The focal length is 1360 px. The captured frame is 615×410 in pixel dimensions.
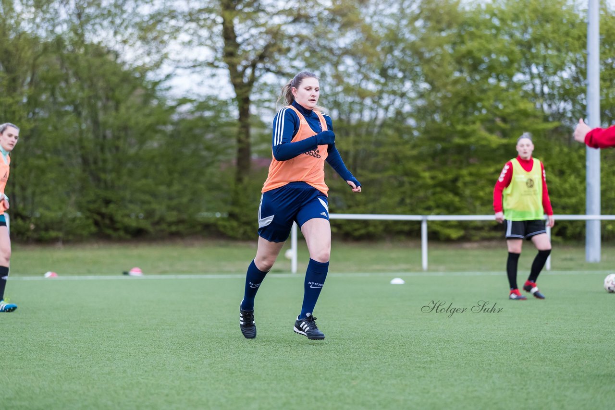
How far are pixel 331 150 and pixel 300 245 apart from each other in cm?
2889

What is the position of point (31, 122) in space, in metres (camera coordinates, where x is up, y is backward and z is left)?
(2.09, -34.34, 6.98)

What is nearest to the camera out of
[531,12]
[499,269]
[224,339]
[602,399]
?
[602,399]

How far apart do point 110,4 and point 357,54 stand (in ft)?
23.7

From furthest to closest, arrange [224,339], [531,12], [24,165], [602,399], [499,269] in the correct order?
[531,12], [24,165], [499,269], [224,339], [602,399]

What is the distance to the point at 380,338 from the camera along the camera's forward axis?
9.22 m

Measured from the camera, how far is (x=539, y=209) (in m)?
15.0

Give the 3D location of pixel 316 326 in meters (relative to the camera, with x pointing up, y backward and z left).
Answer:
(-0.81, -9.03, -0.06)

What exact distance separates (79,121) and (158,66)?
113 inches

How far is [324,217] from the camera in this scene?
8992mm

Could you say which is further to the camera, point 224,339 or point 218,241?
point 218,241

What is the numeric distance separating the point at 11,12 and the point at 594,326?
26184 mm

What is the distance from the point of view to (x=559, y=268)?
2553cm

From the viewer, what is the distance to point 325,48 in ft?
128

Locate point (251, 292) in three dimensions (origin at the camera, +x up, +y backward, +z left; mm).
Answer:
(-612, -9516, 396)

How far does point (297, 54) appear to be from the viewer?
3856 cm

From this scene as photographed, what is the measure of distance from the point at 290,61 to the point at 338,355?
31186 millimetres

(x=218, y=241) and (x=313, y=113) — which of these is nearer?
(x=313, y=113)

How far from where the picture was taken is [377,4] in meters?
40.9

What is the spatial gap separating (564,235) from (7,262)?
27.0 m

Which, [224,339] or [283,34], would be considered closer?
[224,339]

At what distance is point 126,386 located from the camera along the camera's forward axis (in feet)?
20.7

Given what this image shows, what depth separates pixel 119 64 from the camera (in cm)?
3644
